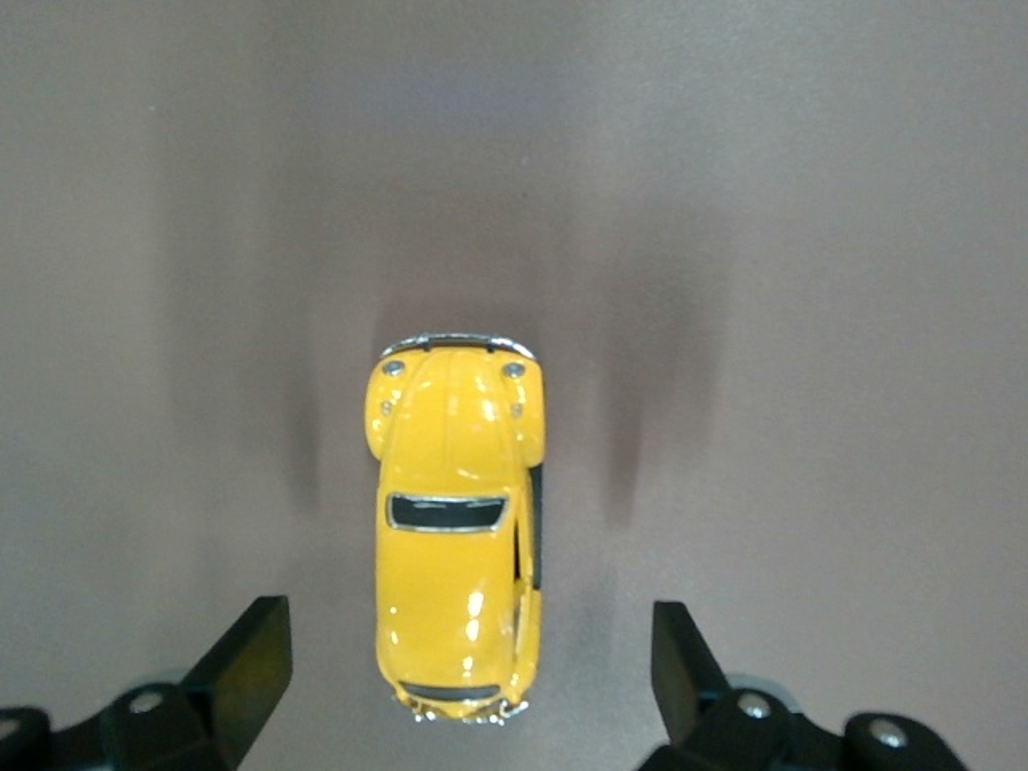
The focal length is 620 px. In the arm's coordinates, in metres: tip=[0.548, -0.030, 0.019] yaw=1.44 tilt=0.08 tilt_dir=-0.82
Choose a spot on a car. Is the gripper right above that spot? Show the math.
Car: pixel (455, 538)
Where the gripper would land: (477, 614)
Error right in the picture ~ -0.003 m
Error up in the picture ~ 0.027 m
Picture right, in the arm's axes = (cos(yaw), sin(yaw)) = (cos(1.44), sin(1.44)) = (0.130, 0.991)
Picture up, in the arm's axes = (-sin(yaw), cos(yaw)) = (-0.991, 0.130)
Move = error right * picture right + error up * picture up = -0.003 * (0.130, 0.991) + 0.027 * (-0.991, 0.130) = (-0.027, 0.001) m
Goal = tip + move = (0.548, -0.030) + (-0.027, 0.001) = (0.521, -0.029) m
Length of the move = sqrt((-0.027)**2 + 0.001**2) = 0.027 m
Lined up (within 0.02 m)? 0.027 >= 0.02, so no
